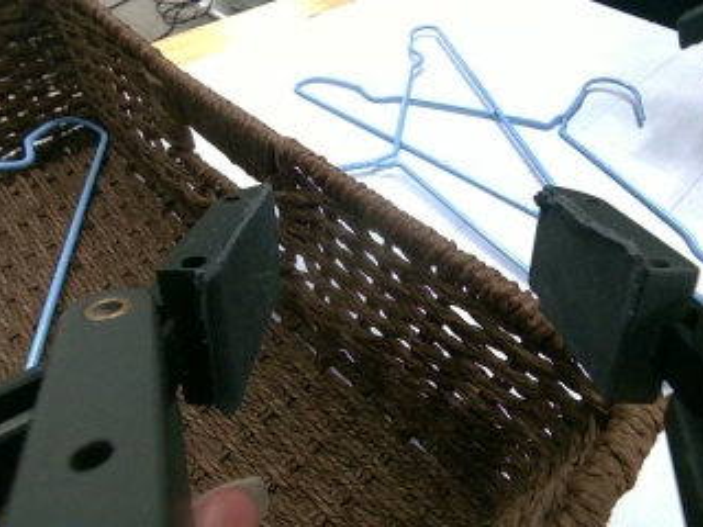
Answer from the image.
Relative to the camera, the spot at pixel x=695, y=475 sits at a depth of 2.6 inches.
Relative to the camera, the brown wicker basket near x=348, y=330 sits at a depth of 8.1 inches.
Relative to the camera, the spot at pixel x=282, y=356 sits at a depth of 9.6 inches.
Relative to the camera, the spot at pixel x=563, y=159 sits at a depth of 14.0 inches.
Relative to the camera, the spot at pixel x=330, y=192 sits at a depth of 6.7 inches.
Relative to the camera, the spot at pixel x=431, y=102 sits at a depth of 15.7 inches.
